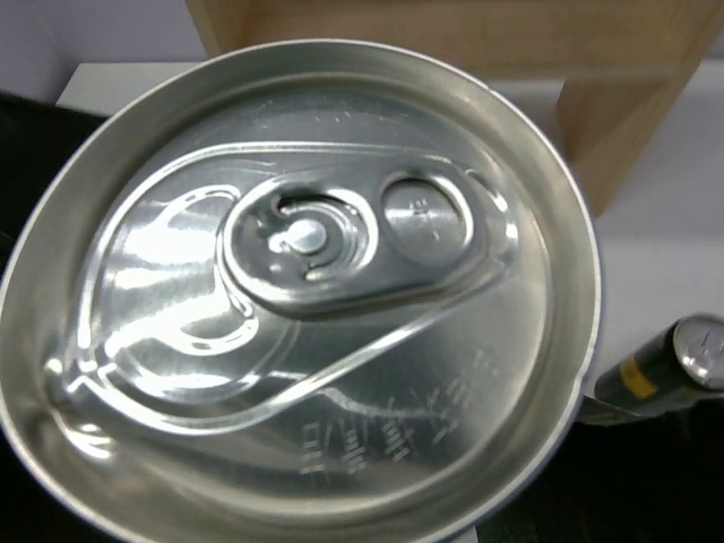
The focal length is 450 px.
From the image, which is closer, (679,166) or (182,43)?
(679,166)

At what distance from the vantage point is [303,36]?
374 mm

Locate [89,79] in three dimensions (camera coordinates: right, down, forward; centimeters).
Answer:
(-44.8, -30.2, 70.2)

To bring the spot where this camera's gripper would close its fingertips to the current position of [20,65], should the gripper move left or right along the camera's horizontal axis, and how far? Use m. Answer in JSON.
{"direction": "left", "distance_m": 0.509}

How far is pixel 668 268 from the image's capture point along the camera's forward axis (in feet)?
1.580

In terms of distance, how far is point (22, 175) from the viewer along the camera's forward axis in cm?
14.6

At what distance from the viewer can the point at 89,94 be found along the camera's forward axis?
2.246ft

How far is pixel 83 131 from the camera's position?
6.41 inches

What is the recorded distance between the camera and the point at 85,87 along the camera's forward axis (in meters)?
0.693

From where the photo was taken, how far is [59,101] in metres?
0.682

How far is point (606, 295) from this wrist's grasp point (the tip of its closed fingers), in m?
0.413

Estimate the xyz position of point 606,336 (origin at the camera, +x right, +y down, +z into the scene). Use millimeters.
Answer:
(241, 69, 453)

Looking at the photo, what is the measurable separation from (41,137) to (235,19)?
0.270 metres

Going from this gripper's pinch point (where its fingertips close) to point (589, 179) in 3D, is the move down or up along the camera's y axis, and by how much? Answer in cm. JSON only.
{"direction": "up", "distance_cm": 12.7}

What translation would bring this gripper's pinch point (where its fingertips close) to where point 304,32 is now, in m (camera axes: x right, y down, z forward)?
(-0.051, -0.219, 0.226)

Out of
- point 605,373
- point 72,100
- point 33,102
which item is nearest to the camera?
point 33,102

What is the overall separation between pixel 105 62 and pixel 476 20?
2.152ft

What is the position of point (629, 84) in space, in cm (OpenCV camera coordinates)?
(25.8, -18.5, 44.0)

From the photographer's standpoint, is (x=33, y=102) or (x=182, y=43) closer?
(x=33, y=102)

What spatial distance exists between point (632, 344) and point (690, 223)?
0.175 meters

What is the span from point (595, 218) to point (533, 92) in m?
0.217

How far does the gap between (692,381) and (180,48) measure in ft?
2.635

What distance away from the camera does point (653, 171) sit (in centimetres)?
54.3

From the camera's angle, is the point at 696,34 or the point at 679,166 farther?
the point at 679,166

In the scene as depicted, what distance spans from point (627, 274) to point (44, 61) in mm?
879

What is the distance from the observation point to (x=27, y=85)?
66.1 centimetres

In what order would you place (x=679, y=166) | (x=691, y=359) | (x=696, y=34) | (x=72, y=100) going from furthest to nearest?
(x=72, y=100) → (x=679, y=166) → (x=696, y=34) → (x=691, y=359)
